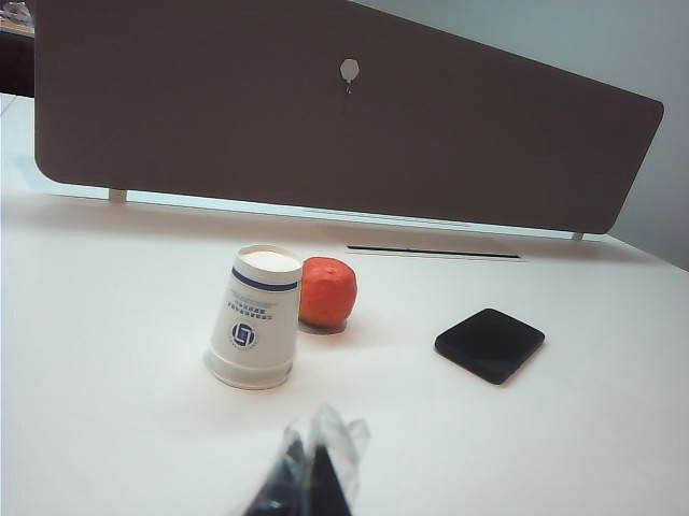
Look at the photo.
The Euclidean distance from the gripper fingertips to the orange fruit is 38.1 cm.
